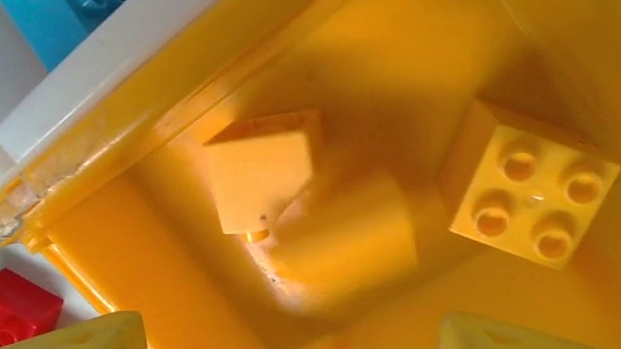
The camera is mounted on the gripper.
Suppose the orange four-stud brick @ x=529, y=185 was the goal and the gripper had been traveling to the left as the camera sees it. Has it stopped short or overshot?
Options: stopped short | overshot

overshot

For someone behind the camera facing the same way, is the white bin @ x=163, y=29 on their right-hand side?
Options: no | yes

no

